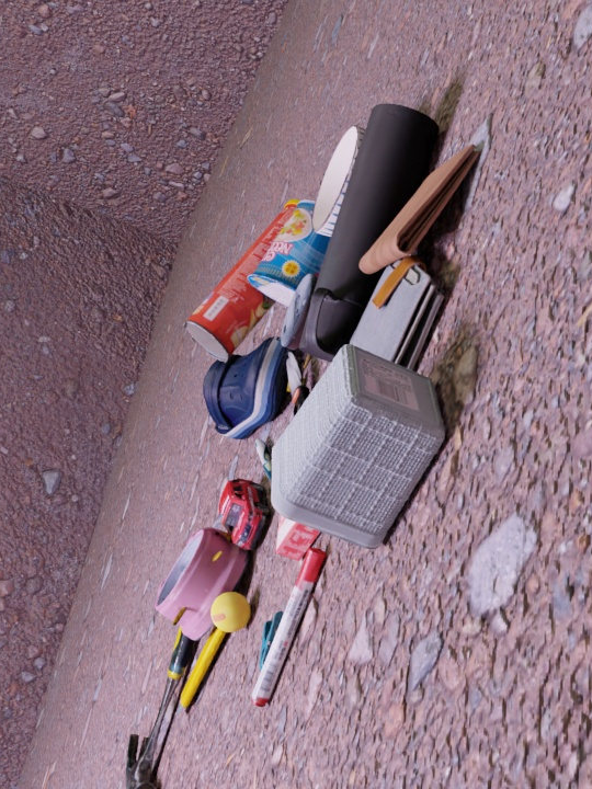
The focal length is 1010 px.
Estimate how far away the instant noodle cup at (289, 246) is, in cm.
116.4
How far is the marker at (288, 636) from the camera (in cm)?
86.1
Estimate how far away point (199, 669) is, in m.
1.099
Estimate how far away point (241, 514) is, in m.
1.098
